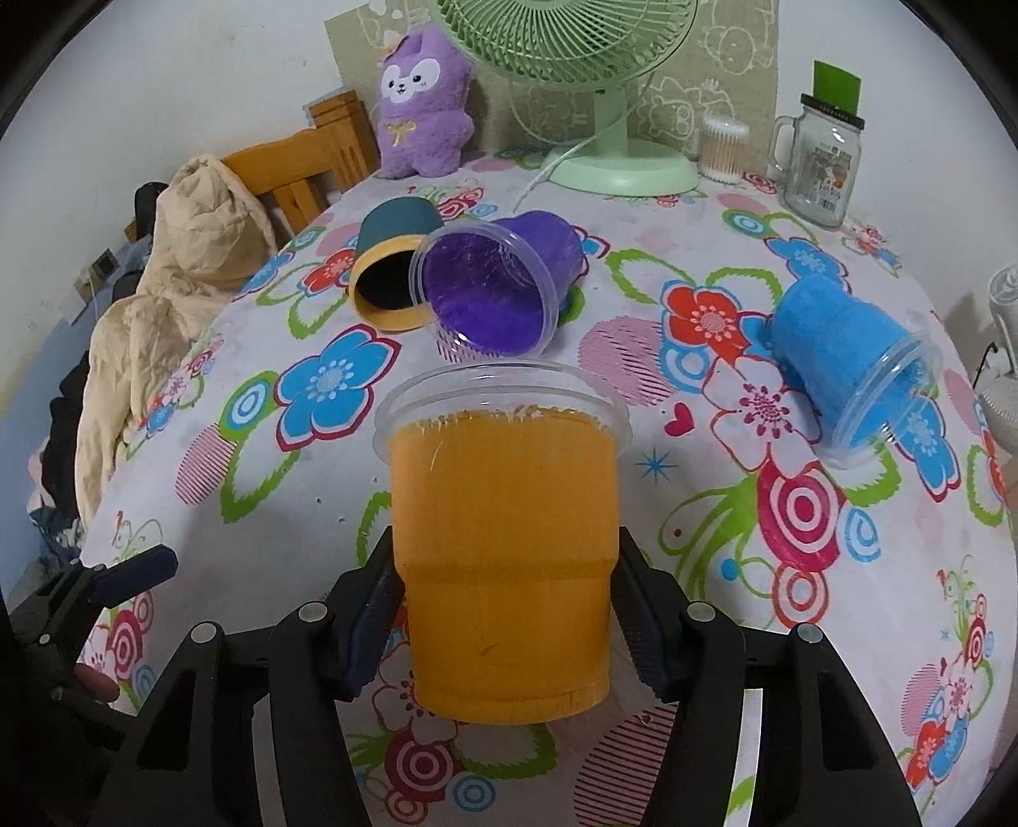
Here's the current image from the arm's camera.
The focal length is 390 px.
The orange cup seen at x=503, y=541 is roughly 56 millimeters across.
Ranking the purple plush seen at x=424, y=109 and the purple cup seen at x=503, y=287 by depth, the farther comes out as the purple plush.
